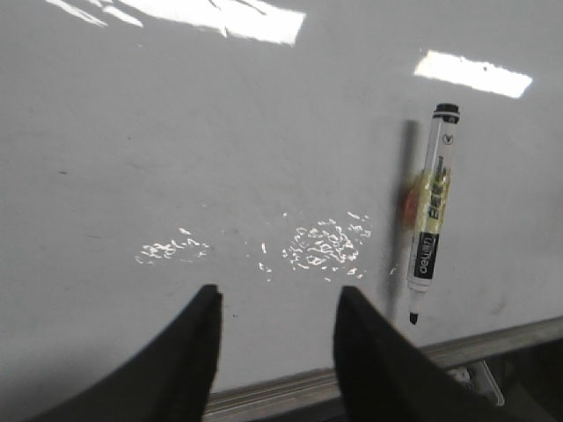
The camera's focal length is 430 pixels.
What is the true length of the marker, not its size in pixels in centimetres? Roughly is fine. Answer in a sentence.
I'd say 14 centimetres.
